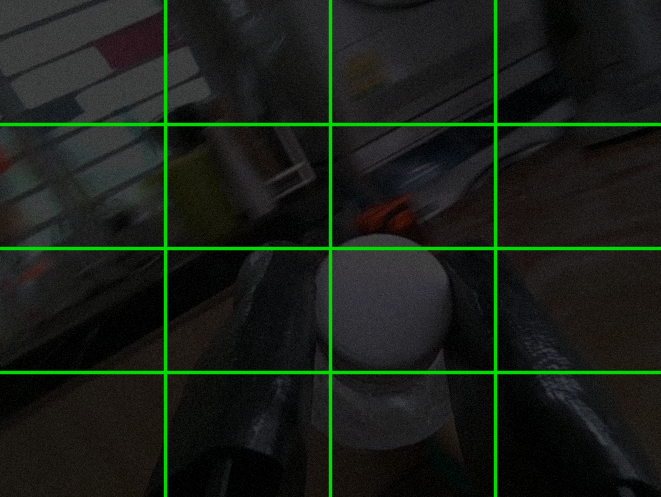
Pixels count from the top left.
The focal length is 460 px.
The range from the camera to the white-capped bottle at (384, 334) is 0.08 m.
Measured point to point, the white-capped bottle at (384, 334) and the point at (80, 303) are 1.14 m apart.
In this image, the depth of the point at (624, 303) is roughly 0.34 m.
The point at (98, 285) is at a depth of 1.09 m.
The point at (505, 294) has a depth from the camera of 0.07 m.
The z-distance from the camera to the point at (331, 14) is 0.82 m.
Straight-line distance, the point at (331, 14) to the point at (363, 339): 0.86 m.
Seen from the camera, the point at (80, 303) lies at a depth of 1.06 m.
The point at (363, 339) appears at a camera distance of 0.08 m.
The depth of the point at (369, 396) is 0.10 m.
